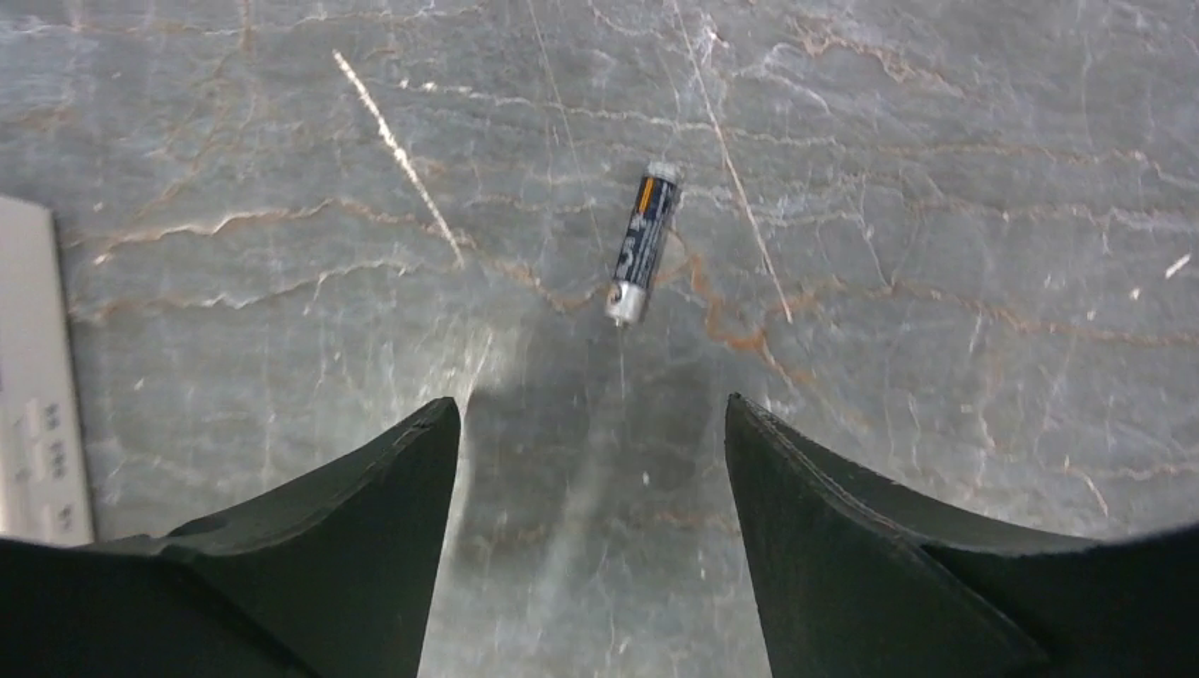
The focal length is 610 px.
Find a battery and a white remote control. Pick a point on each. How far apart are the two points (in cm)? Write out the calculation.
Battery: pixel (638, 257), depth ≈ 15.5 cm
White remote control: pixel (43, 473), depth ≈ 15.4 cm
Difference in the image plane ≈ 16.1 cm
Depth difference = 15.5 - 15.4 = 0.1 cm
Distance = √(difference in the image plane² + depth difference²) = √(16.1² + 0.1²) = 16.1 cm
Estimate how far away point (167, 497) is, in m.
0.17
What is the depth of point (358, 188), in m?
0.17
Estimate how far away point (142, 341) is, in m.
0.17
